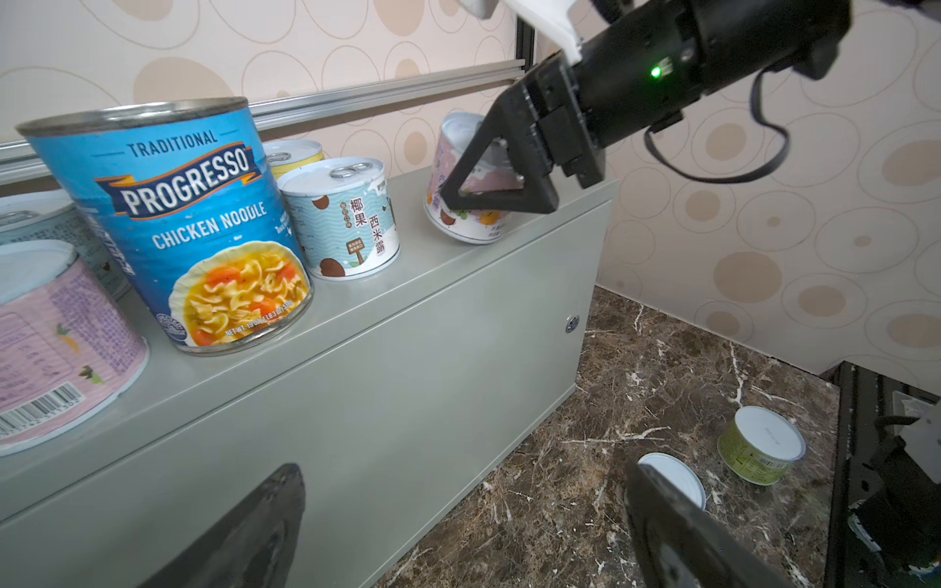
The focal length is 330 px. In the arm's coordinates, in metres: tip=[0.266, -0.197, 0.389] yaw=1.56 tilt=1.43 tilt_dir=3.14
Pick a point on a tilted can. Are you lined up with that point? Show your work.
Tilted can: pixel (471, 227)
Going straight down, the gripper lands: below the picture
Gap right in the picture ≈ 0.006 m
Gap up in the picture ≈ 0.185 m
Picture right, in the arm's axes = (cos(yaw), sin(yaw)) = (cos(1.56), sin(1.56)) = (0.011, 1.000)
Picture up, in the arm's axes = (-sin(yaw), cos(yaw)) = (-1.000, 0.011)
Move = gap right · picture right + gap up · picture up = 0.006 · (0.011, 1.000) + 0.185 · (-1.000, 0.011) = (-0.185, 0.008) m
Goal = tip + move = (0.266, -0.197) + (-0.185, 0.008) = (0.081, -0.189) m
Length of the move = √((-0.185)² + 0.008²) = 0.185 m
Lined up (within 0.02 m)? 0.185 ≥ 0.02, so no
